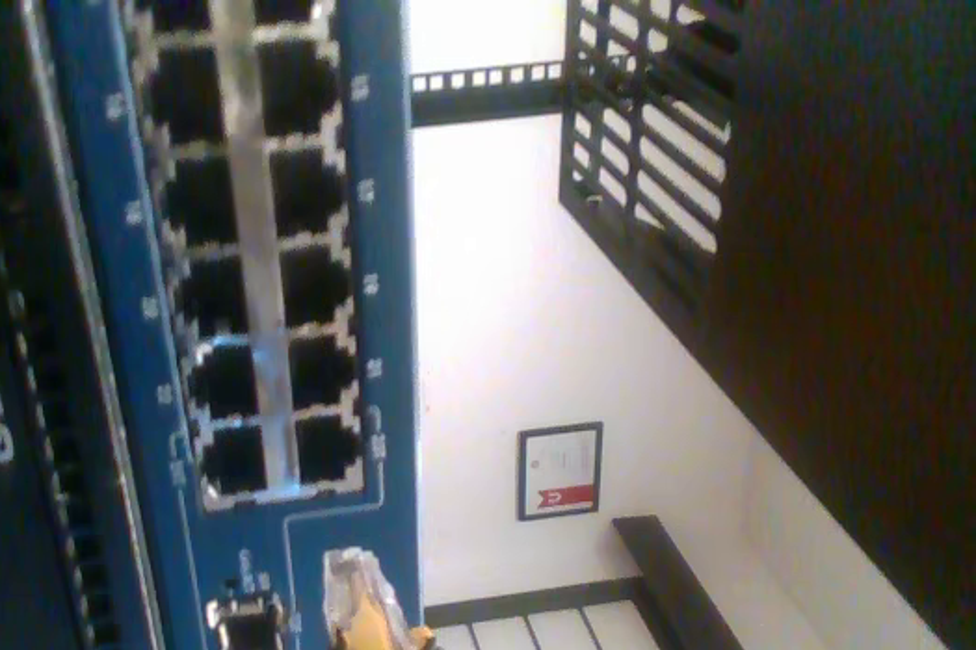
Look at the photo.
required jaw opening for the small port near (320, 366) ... 1.0 centimeters
